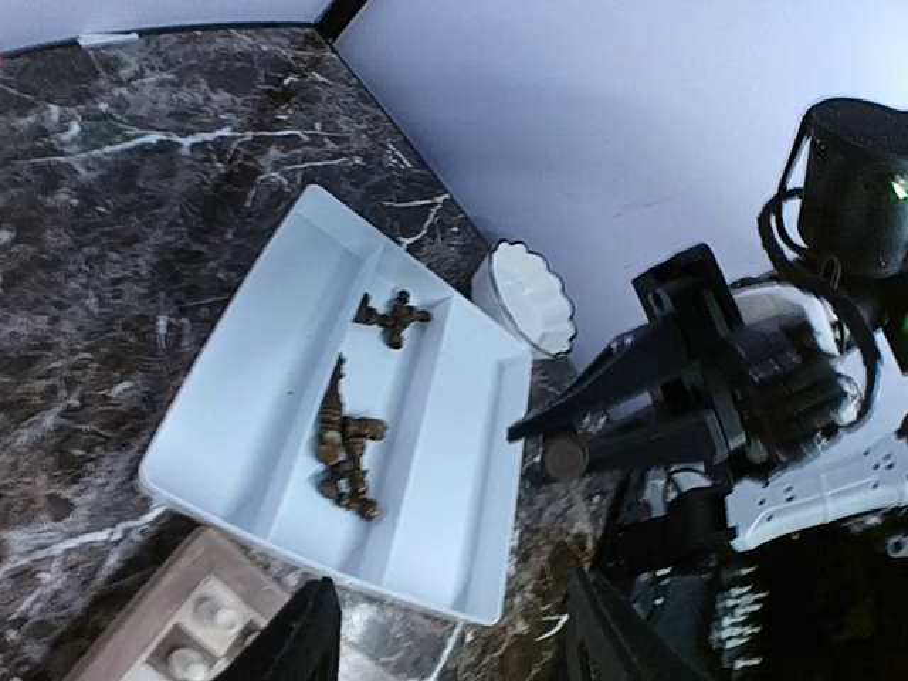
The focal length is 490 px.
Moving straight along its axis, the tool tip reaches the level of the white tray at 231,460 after 6 inches.
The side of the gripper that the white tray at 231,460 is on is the left.
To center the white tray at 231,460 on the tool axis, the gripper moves 5 inches to the left and 4 inches down.
